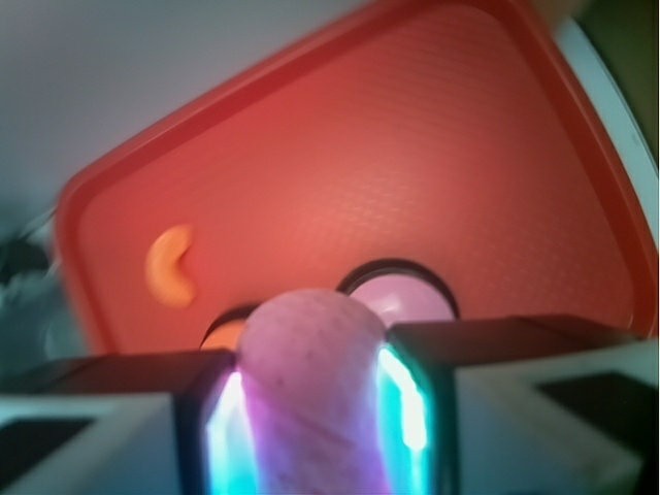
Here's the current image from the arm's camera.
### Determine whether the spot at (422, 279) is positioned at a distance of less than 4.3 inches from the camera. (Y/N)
N

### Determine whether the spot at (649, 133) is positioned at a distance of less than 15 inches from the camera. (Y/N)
Y

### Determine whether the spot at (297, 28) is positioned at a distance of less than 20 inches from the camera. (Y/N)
Y

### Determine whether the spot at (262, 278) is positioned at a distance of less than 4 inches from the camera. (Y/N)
N

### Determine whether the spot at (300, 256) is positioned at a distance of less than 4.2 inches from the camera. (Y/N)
N

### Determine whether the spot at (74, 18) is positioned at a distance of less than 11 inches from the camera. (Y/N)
Y

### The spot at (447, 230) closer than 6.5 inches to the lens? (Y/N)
N

